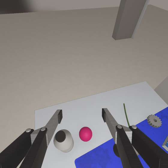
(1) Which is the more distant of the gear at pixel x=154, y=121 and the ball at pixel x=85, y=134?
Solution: the gear
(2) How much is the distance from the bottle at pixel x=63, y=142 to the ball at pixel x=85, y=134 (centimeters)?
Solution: 11.6 cm
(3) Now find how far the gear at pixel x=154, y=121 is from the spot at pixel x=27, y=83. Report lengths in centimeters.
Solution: 152.3 cm
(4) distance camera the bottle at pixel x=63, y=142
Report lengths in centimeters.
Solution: 29.6 cm
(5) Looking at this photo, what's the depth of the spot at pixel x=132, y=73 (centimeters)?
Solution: 161.2 cm
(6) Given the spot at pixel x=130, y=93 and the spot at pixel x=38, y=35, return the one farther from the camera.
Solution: the spot at pixel x=38, y=35
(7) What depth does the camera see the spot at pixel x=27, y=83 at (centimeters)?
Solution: 142.6 cm
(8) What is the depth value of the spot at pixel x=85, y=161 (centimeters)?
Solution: 37.7 cm
